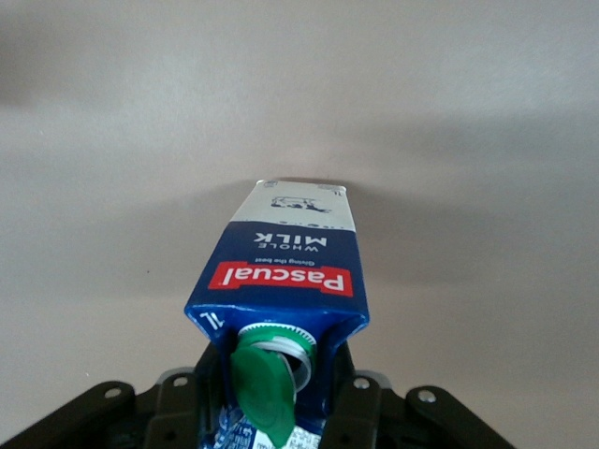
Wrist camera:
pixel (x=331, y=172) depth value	33.6 centimeters
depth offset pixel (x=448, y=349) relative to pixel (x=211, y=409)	25.8 centimeters
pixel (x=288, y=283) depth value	13.9 centimeters
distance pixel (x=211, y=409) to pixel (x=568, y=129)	36.2 centimeters
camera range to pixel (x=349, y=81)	31.3 centimeters
